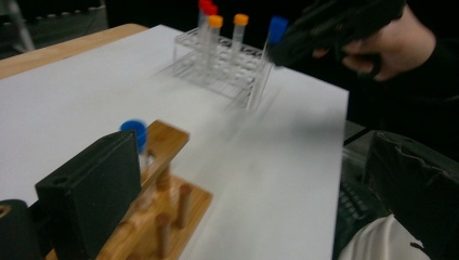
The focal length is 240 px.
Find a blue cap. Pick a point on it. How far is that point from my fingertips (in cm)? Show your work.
Where the fingertips would meet: at (249, 145), depth: about 11.4 cm
Blue cap: at (279, 23), depth: about 22.5 cm
Ahead = object depth - fingertip depth = 22.5 - 11.4 = 11.1 cm
Right of the fingertips: about 3.9 cm
Down from the fingertips: about -11.0 cm
Straight-line distance = sqrt(ahead^2 + right^2 + down^2) = sqrt(11.1^2 + 3.9^2 + (-11.0)^2) = 16.1 cm
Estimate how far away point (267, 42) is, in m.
0.24
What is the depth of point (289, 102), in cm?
44.1
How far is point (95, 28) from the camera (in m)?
2.01
